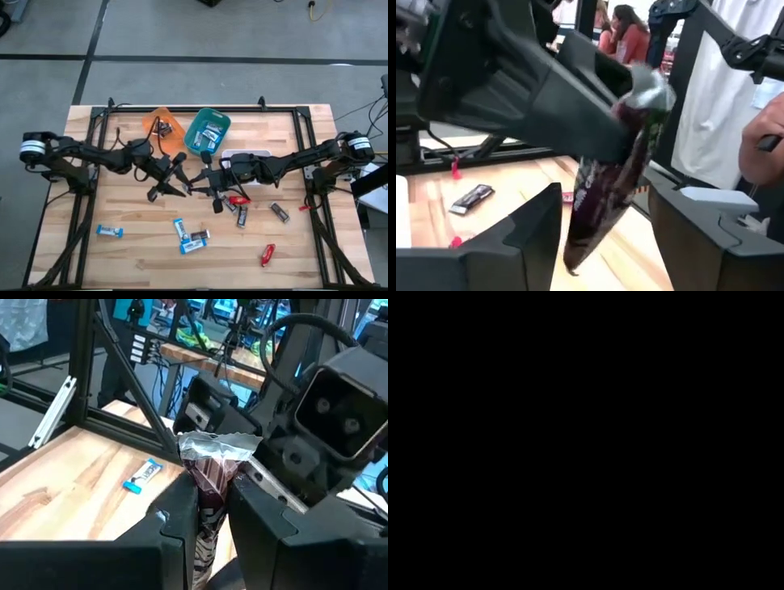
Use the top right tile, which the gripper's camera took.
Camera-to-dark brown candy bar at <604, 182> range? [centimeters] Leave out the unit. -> 8.6
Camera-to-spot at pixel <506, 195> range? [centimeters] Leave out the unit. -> 47.4
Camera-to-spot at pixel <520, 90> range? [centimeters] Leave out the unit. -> 9.4
